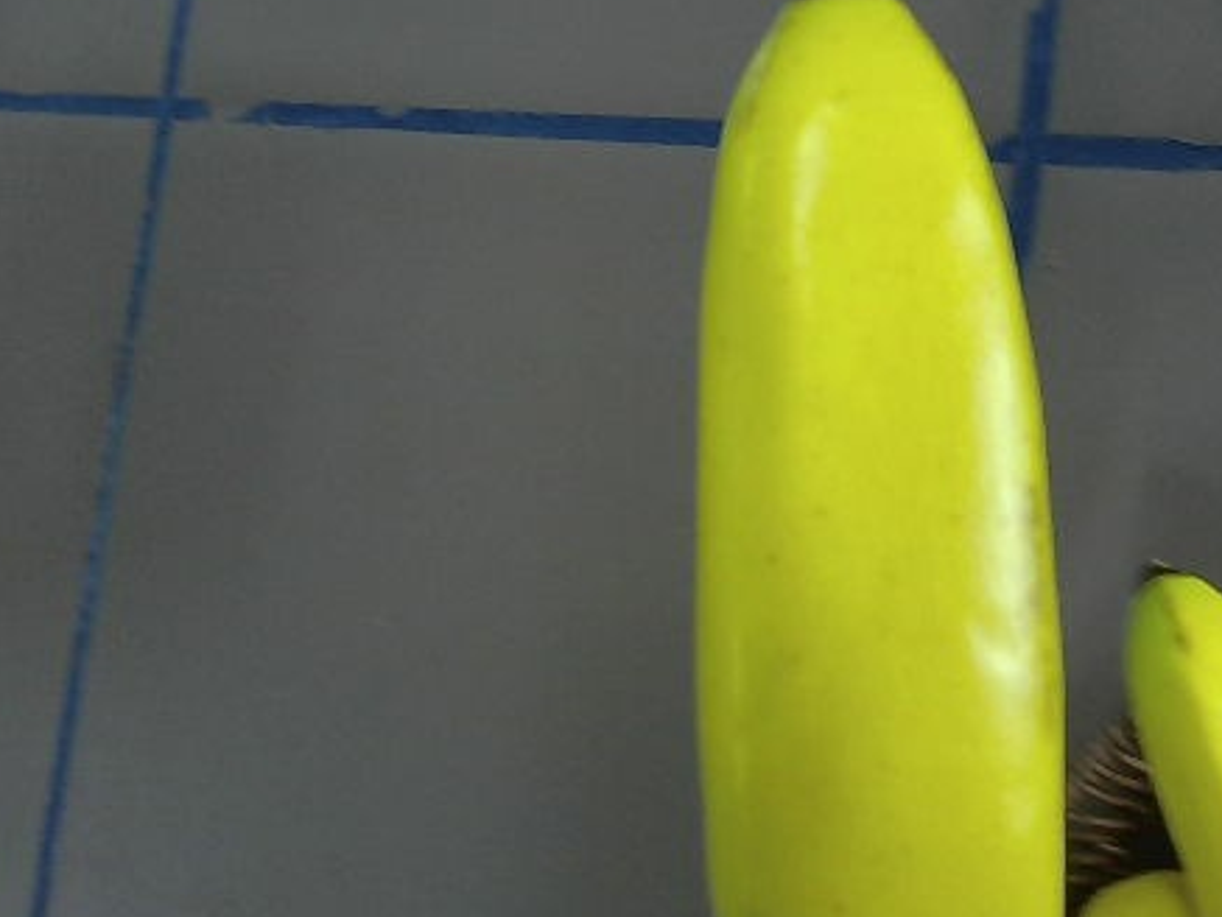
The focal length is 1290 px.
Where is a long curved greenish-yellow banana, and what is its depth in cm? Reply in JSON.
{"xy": [882, 705], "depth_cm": 12.2}
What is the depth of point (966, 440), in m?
0.129
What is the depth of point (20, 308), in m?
0.617
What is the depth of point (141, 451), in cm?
57.2
